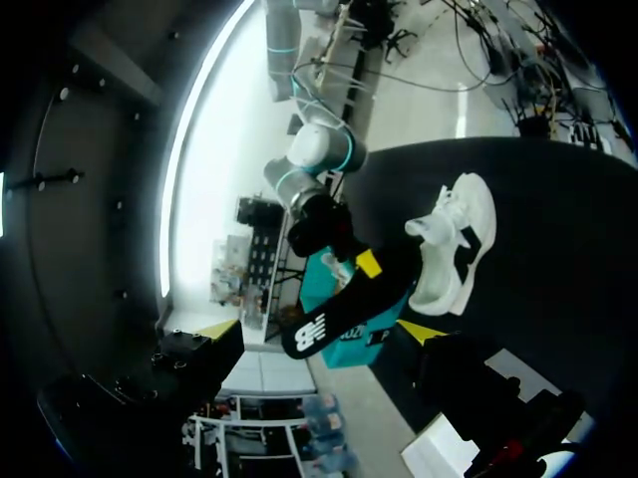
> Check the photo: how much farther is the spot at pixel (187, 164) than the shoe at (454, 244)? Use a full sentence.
The camera's distance to the spot at pixel (187, 164) is greater than its distance to the shoe at (454, 244) by 2.26 m.
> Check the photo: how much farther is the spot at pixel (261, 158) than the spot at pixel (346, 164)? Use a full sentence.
The camera's distance to the spot at pixel (261, 158) is greater than its distance to the spot at pixel (346, 164) by 2.41 m.
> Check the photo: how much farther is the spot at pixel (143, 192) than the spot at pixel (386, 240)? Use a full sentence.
The camera's distance to the spot at pixel (143, 192) is greater than its distance to the spot at pixel (386, 240) by 1.57 m.
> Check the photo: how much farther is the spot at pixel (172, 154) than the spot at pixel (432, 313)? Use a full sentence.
The camera's distance to the spot at pixel (172, 154) is greater than its distance to the spot at pixel (432, 313) by 1.69 m.
